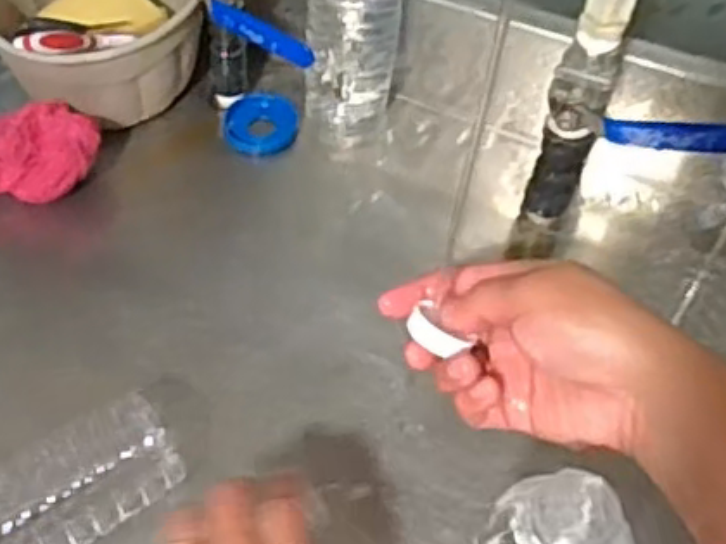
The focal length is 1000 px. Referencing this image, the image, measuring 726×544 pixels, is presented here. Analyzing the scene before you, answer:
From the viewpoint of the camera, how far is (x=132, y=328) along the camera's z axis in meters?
0.65

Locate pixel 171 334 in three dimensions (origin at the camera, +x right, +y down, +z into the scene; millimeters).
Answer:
(-126, 41, 655)

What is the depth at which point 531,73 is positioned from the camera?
737 mm

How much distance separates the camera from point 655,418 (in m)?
0.42

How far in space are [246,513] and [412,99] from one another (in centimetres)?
40.8

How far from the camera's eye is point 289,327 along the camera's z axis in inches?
26.32

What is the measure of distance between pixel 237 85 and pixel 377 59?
0.364ft

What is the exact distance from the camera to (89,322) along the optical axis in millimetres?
654

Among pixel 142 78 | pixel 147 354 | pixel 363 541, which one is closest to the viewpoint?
pixel 363 541

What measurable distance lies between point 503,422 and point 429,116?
35.1 cm

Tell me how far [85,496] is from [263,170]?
11.82 inches

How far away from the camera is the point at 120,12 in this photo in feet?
2.37

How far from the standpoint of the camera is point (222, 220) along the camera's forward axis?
0.72 m

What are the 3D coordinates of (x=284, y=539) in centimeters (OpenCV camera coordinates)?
(-3.6, 11.6, 44.7)

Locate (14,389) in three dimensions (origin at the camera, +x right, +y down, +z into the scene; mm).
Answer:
(-220, 75, 615)

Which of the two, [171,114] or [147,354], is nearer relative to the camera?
[147,354]

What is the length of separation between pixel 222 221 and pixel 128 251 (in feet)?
0.24

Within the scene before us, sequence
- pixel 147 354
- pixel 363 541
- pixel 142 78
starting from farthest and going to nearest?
pixel 142 78, pixel 147 354, pixel 363 541

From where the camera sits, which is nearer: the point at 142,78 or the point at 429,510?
the point at 429,510

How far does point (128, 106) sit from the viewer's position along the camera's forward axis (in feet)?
2.38

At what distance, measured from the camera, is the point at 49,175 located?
676 mm

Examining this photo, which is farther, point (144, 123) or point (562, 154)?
point (144, 123)

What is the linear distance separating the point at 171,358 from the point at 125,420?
3.16 inches
